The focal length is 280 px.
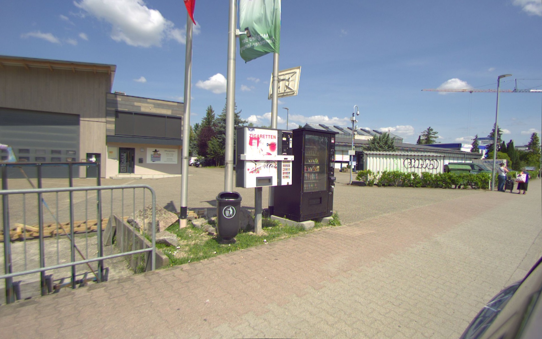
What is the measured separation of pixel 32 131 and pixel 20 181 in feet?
20.1

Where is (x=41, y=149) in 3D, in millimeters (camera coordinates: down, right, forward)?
(-1369, -19228, 23825)

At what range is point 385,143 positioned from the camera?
97.1 feet

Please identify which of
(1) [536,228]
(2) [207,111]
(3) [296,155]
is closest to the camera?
(3) [296,155]

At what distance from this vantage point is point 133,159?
27487mm

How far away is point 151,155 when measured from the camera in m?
28.2

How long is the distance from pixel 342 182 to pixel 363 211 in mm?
12710

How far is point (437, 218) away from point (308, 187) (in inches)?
145

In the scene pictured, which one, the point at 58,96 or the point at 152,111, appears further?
the point at 152,111

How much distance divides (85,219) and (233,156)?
5.95 metres

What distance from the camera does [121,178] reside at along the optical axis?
25209mm

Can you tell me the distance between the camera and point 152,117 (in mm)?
27911

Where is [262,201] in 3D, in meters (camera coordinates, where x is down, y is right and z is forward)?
(0.65, -0.09, 5.43)

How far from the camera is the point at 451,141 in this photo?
64.7 meters

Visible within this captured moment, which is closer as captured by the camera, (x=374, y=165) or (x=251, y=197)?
(x=251, y=197)

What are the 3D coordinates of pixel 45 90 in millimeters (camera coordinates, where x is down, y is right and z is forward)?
(-6127, -18636, 23488)

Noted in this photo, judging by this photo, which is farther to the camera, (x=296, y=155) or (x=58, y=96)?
(x=58, y=96)

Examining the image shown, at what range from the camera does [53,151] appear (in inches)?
1087

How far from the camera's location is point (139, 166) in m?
27.6

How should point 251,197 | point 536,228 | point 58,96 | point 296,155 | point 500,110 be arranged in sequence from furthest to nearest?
1. point 58,96
2. point 500,110
3. point 251,197
4. point 536,228
5. point 296,155

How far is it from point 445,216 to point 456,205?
2.43m

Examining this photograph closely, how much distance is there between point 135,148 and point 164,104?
511cm

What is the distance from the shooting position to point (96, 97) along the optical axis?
25.4 metres
